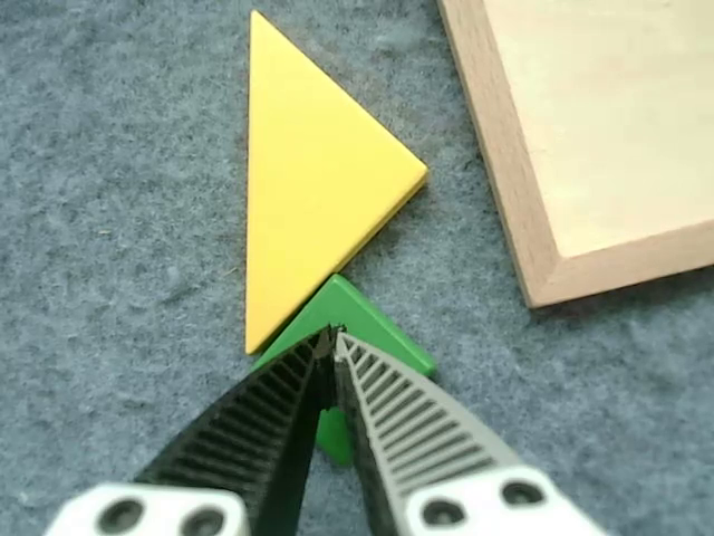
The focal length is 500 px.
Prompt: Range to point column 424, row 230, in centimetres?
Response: 14.0 cm

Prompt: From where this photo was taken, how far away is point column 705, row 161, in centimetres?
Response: 12.6 cm

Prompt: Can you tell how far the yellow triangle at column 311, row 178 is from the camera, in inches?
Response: 5.4 in

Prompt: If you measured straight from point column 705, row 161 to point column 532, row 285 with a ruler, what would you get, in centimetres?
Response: 5.3 cm

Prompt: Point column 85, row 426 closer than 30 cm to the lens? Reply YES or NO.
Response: YES

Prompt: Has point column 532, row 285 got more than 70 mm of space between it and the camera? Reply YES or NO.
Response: YES

